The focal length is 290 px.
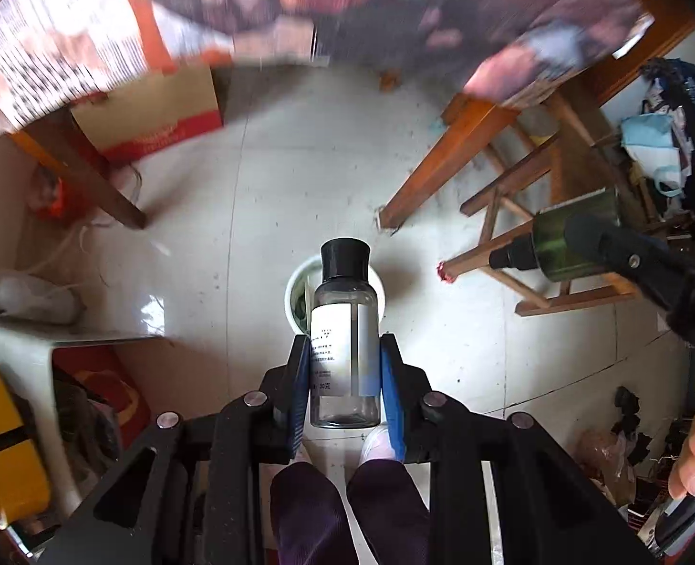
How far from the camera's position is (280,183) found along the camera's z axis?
711mm

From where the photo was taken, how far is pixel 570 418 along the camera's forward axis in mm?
788

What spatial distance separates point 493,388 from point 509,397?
8.0cm

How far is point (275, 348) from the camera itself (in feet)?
2.127

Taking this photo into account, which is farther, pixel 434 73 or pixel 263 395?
pixel 434 73

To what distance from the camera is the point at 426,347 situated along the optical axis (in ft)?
2.356

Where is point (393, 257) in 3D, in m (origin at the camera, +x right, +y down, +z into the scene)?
(0.117, -0.063, 0.737)

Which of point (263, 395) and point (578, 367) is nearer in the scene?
point (263, 395)

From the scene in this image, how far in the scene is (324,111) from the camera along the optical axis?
0.771m

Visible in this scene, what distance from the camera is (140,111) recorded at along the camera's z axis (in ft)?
1.560

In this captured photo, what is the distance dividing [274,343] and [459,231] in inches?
22.83

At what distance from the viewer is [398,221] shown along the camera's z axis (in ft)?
2.265

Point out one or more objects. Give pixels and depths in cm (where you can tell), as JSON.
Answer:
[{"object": "clear bottle", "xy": [344, 335]}, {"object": "white bin", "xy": [298, 292], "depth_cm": 55.0}]

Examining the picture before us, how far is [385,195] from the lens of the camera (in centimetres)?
76.1

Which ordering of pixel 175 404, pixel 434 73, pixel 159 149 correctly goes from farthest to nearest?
1. pixel 159 149
2. pixel 175 404
3. pixel 434 73

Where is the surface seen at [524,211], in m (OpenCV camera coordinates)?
(0.478, -0.187, 0.669)

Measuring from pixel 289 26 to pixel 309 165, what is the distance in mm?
593

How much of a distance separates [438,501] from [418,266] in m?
0.724
